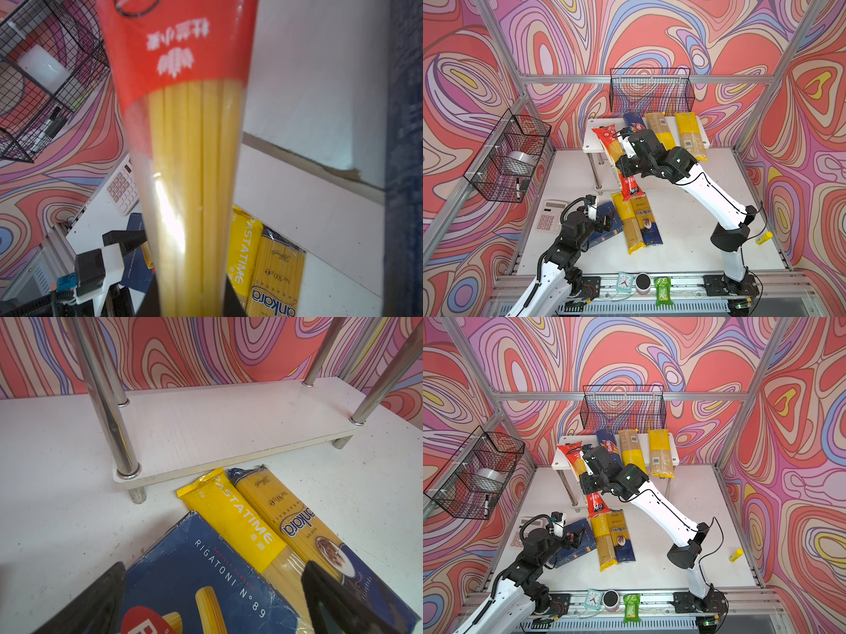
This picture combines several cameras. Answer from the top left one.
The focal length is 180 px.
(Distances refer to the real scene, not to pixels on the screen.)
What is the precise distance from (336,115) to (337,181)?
39 millimetres

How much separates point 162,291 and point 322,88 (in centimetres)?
14.5

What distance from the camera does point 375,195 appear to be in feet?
0.345

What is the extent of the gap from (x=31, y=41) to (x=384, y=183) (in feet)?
1.765

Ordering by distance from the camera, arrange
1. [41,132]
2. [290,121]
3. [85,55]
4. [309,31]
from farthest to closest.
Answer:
[85,55], [41,132], [309,31], [290,121]

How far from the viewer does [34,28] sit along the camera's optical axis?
298mm

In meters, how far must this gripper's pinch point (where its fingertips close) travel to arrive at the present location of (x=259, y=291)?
0.341

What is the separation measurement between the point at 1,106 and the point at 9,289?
52.9 centimetres

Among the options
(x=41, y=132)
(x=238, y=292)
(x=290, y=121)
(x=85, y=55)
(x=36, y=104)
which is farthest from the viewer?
(x=85, y=55)

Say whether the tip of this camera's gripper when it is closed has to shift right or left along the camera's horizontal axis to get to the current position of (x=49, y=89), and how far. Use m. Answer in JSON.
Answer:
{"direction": "left", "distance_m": 0.257}

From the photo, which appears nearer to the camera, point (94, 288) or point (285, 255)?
point (94, 288)

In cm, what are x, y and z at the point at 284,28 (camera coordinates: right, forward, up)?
(6.1, 16.3, 10.5)

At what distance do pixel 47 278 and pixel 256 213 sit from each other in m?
0.607

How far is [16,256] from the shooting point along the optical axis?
0.452m

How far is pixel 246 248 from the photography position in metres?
0.389

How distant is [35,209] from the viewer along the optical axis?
452mm

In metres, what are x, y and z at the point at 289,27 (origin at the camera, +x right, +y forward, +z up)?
(0.065, 0.162, 0.105)

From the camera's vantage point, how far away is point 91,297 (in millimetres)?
183

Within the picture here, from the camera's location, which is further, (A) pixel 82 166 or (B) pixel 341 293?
(A) pixel 82 166

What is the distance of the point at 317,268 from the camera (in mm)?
382

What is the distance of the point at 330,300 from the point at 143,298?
0.430 meters

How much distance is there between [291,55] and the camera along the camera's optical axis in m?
0.149

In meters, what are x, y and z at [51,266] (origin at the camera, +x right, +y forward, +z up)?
(-0.473, 0.464, -0.301)

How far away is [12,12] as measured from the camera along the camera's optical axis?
26.4 cm

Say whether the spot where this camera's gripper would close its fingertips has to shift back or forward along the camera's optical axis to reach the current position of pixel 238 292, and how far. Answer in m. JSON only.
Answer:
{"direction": "back", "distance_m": 0.027}

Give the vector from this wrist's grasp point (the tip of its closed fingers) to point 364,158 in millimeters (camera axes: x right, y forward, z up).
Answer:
(96, 16, 50)

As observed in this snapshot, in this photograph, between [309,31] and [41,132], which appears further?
[41,132]
